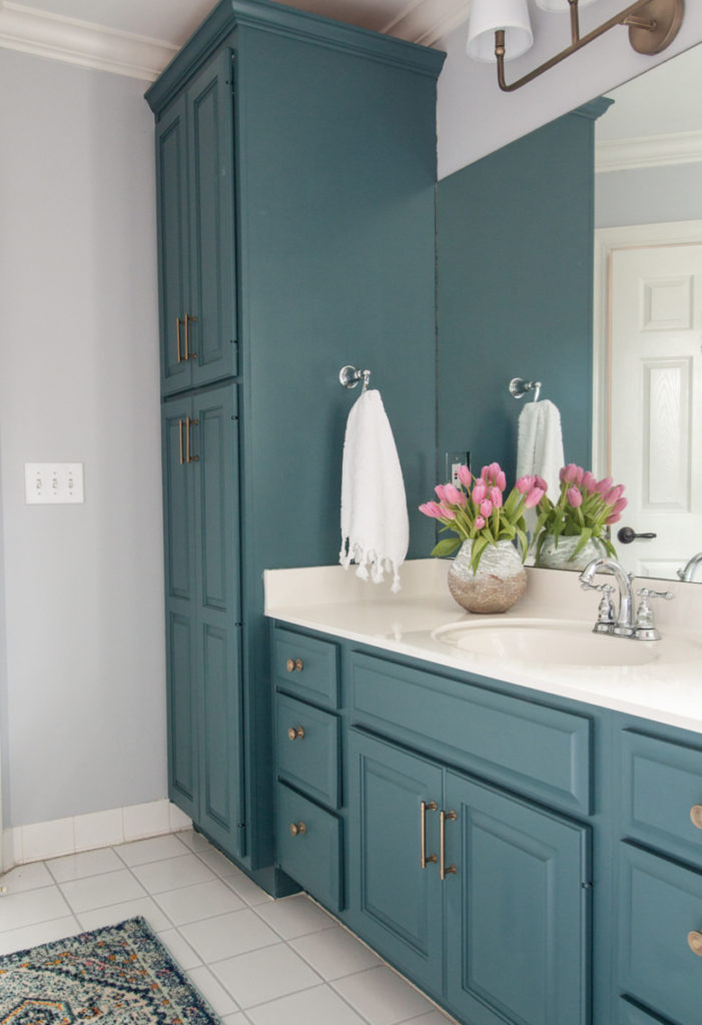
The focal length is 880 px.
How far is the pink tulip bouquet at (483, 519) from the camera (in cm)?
205.7
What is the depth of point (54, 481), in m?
2.537
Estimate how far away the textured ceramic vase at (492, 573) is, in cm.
205.1
